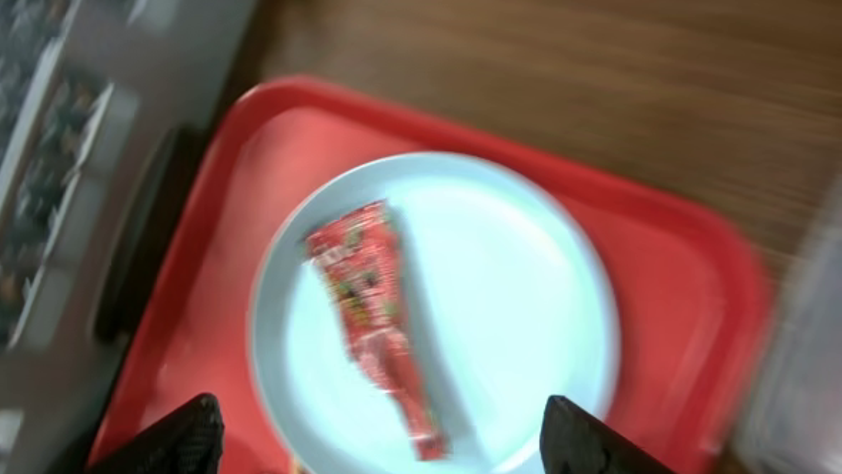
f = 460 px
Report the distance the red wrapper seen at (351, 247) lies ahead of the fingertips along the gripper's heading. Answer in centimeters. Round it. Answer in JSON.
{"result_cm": 16}
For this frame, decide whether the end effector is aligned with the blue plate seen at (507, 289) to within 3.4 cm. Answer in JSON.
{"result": false}
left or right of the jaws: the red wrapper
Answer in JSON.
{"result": "left"}
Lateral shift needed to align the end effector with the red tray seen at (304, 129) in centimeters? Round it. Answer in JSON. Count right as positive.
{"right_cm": -5}
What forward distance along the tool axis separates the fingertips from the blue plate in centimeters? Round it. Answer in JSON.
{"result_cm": 14}
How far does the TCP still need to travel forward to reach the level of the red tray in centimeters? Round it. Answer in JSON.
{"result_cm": 21}
